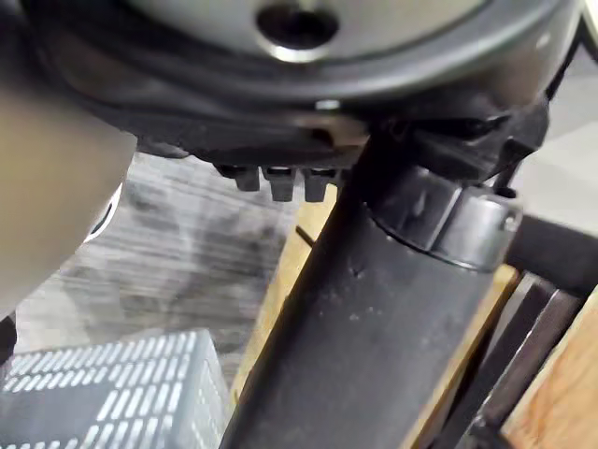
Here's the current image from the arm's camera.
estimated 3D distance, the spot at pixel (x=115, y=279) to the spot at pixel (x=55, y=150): 0.75m
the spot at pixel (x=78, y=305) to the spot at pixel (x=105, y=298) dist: 0.06m
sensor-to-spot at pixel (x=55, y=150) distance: 0.08m
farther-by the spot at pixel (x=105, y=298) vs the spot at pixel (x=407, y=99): 0.65m
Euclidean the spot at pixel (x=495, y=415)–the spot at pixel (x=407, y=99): 0.25m
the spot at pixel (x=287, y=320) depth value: 0.06m
